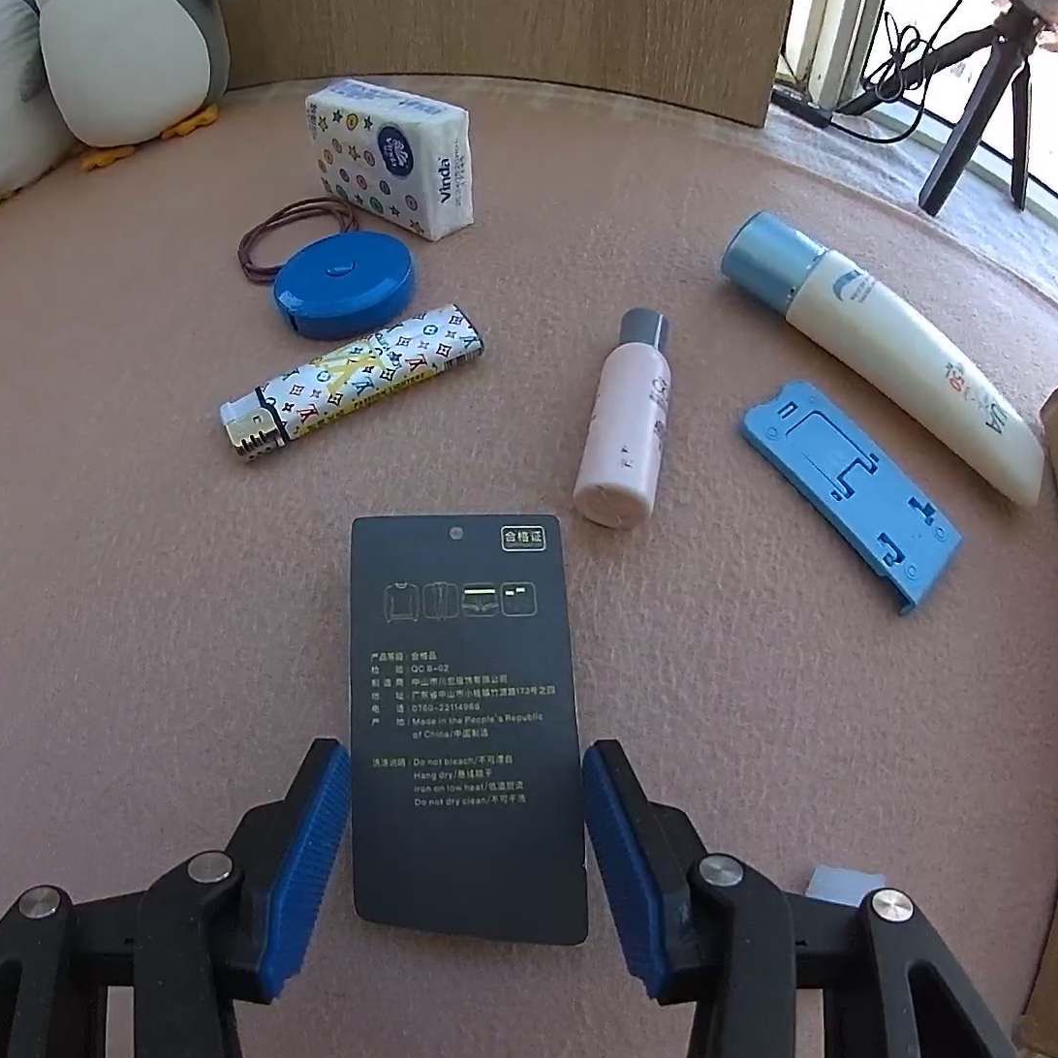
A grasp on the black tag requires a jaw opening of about 4.5 centimetres.
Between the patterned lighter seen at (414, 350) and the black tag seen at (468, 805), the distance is 12.7 centimetres.
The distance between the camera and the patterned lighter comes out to 16.6 centimetres.
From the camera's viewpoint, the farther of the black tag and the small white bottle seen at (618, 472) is the small white bottle.
